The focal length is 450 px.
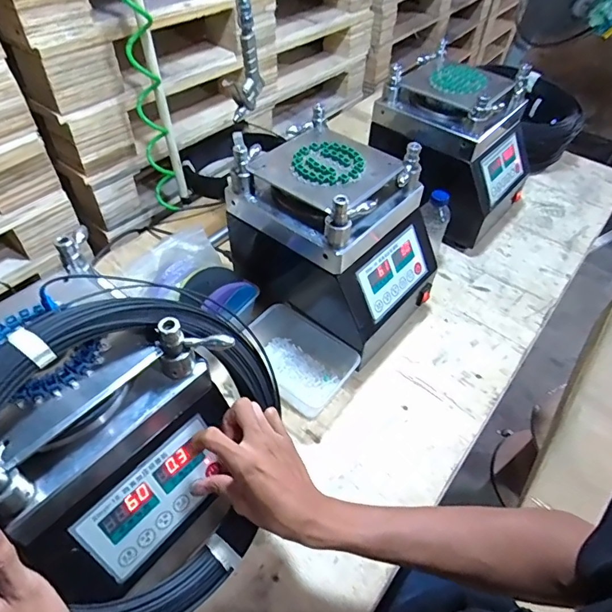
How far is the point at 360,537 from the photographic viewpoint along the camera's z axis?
0.43 m

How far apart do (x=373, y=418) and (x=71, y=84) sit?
0.79 metres

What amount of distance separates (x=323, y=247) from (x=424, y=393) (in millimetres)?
307

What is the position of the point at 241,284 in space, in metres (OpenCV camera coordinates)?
(-0.101, -0.034, 0.701)

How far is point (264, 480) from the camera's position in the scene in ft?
1.41

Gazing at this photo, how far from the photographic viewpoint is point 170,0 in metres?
0.98

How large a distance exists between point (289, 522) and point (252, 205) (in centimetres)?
42.5

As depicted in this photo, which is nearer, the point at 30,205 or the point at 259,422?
the point at 259,422

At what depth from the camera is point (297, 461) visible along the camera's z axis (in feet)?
1.55

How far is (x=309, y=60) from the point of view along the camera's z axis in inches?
59.69

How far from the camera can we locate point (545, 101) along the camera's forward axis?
48.59 inches

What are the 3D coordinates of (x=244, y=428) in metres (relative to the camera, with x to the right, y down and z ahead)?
(-0.061, 0.123, 0.450)

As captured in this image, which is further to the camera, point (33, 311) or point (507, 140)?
point (507, 140)

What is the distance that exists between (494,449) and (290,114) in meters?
1.31

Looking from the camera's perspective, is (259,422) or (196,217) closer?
(259,422)

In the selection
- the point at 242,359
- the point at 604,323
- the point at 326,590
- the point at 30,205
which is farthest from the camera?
the point at 604,323

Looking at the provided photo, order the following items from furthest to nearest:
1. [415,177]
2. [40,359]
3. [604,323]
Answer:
1. [604,323]
2. [415,177]
3. [40,359]

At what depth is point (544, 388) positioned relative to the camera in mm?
1786

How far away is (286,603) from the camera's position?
526 mm

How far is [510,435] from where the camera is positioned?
1550 mm

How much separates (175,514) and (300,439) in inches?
9.24

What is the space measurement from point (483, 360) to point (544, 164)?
0.70 meters

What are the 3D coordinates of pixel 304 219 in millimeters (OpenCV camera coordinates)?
(-2, -124, 642)
